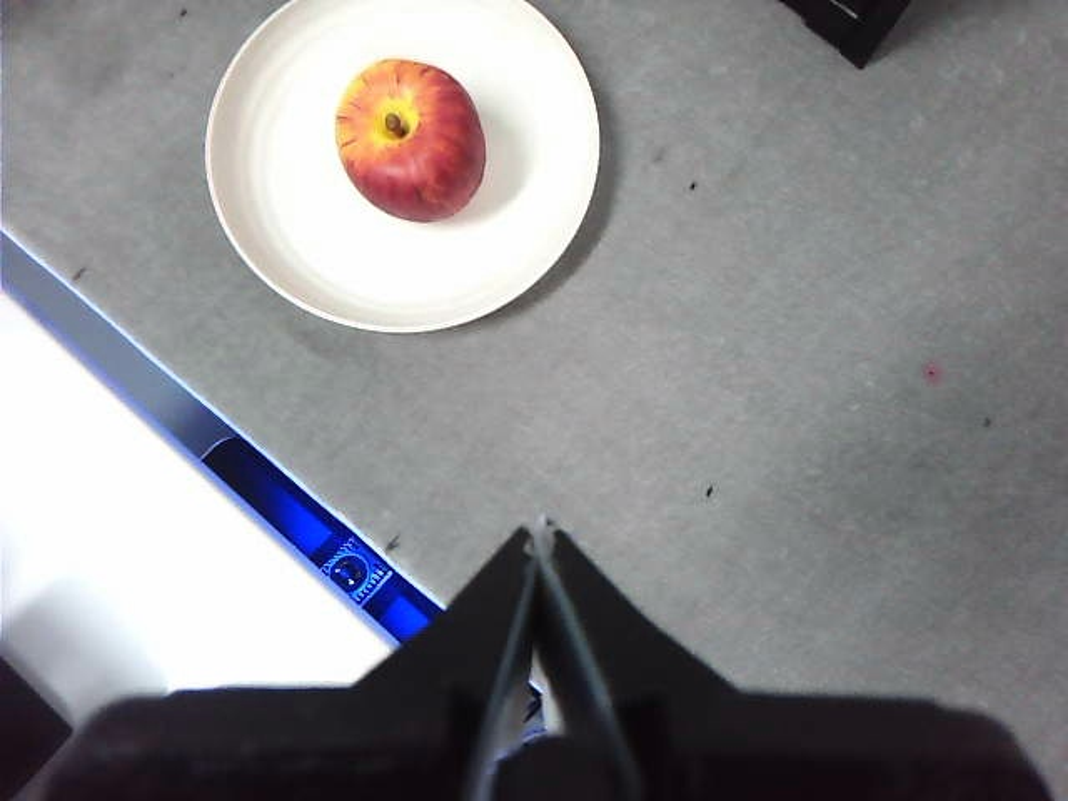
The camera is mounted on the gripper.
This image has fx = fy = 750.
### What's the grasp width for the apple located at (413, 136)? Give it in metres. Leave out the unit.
0.069

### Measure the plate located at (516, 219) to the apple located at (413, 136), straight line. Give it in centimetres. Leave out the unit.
7.5

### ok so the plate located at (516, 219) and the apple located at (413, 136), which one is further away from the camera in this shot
plate

